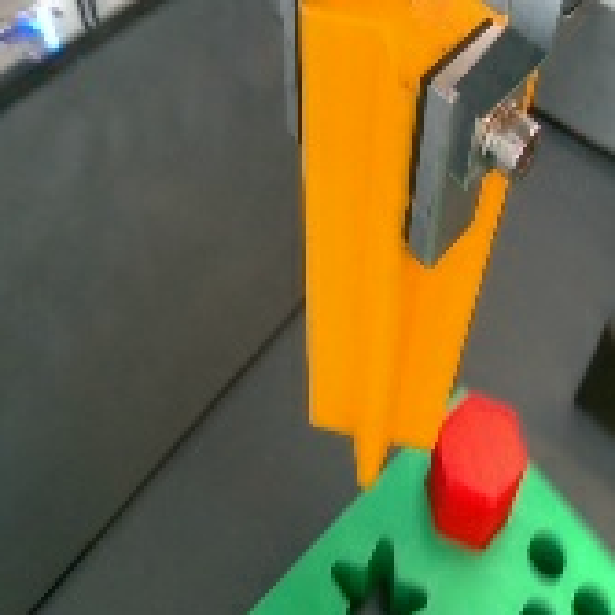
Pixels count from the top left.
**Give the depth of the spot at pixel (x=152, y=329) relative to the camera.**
Approx. 42.7 cm

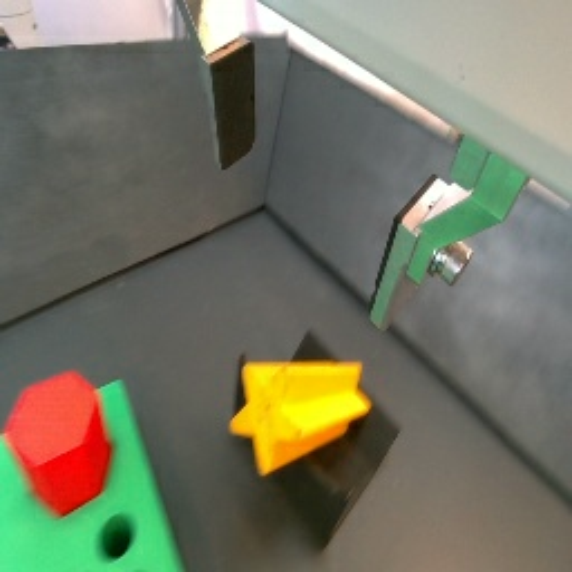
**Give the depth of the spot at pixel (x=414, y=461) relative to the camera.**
Approx. 35.2 cm

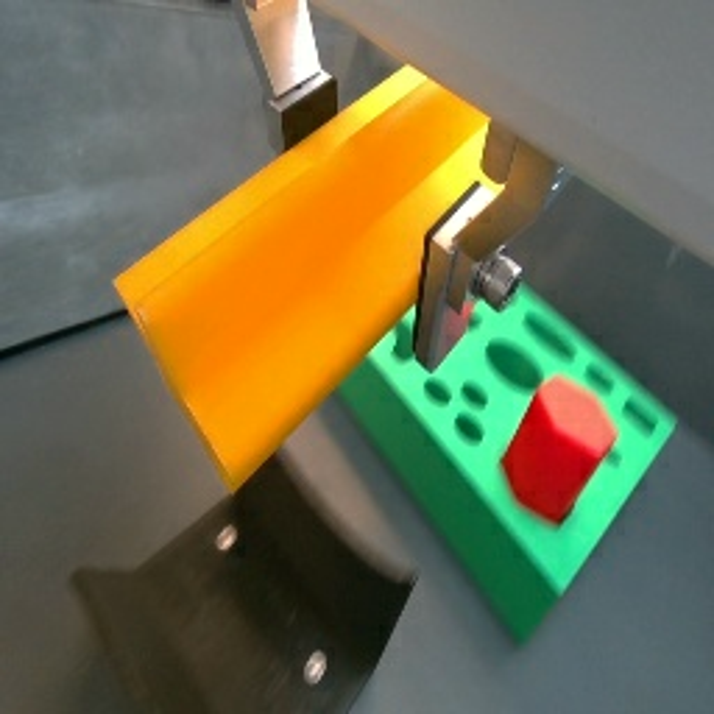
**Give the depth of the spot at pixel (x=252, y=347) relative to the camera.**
Approx. 10.2 cm

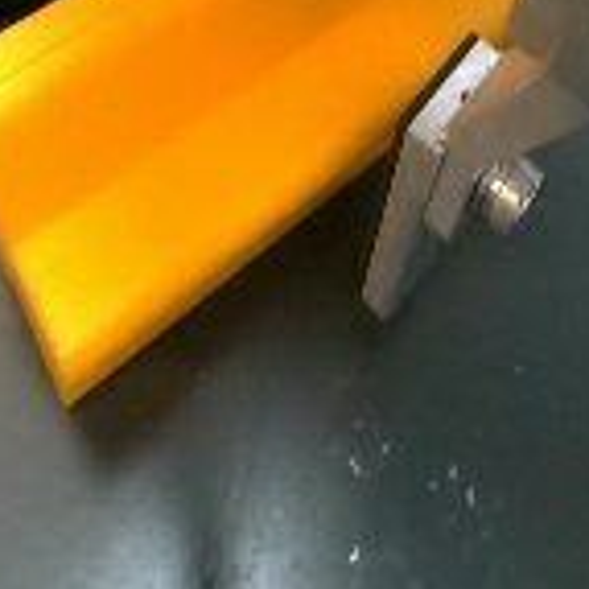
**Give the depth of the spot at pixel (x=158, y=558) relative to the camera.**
Approx. 11.9 cm

